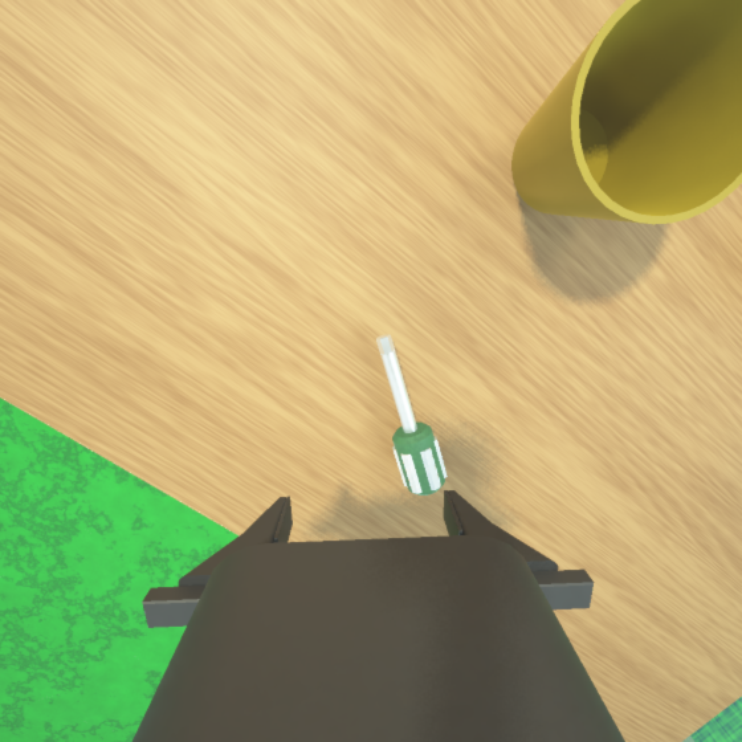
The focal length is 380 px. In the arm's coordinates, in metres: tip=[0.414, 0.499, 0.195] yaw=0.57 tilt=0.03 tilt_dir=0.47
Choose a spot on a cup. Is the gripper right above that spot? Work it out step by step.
Cup: at (641, 118)
Where the gripper would land: (359, 415)
Offset right in the picture: about 0.144 m
Offset up in the picture: about 0.164 m
Picture right, in the arm's axes = (cos(yaw), sin(yaw)) = (cos(0.57), sin(0.57)) = (0.842, 0.540)
Picture up, in the arm's axes = (-sin(yaw), cos(yaw)) = (-0.540, 0.842)
Move = offset right * picture right + offset up * picture up = 0.144 * (0.842, 0.540) + 0.164 * (-0.540, 0.842) = (0.033, 0.216) m
New position = tip + move = (0.414, 0.499) + (0.033, 0.216) = (0.447, 0.715) m
Length of the move = sqrt(0.033^2 + 0.216^2) = 0.219 m
Lined up (within 0.02 m)? 0.219 >= 0.02, so no
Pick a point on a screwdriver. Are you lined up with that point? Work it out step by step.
Screwdriver: at (412, 435)
Where the gripper would land: (359, 415)
Offset right in the picture: about 0.031 m
Offset up in the picture: about -0.005 m
Picture right, in the arm's axes = (cos(yaw), sin(yaw)) = (cos(0.57), sin(0.57)) = (0.842, 0.540)
Picture up, in the arm's axes = (-sin(yaw), cos(yaw)) = (-0.540, 0.842)
Move = offset right * picture right + offset up * picture up = 0.031 * (0.842, 0.540) + (-0.005) * (-0.540, 0.842) = (0.029, 0.013) m
New position = tip + move = (0.414, 0.499) + (0.029, 0.013) = (0.443, 0.512) m
Length of the move = sqrt(0.029^2 + 0.013^2) = 0.032 m
Lined up (within 0.02 m)? 0.032 >= 0.02, so no
